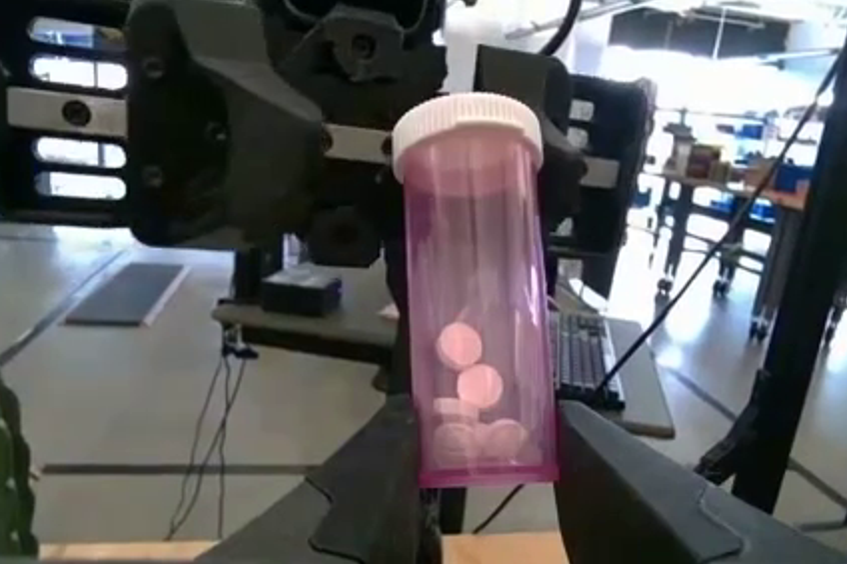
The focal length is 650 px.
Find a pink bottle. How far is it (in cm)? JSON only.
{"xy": [468, 137], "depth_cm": 10.9}
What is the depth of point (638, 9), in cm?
503.1
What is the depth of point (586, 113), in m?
0.219
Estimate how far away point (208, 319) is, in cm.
403.5
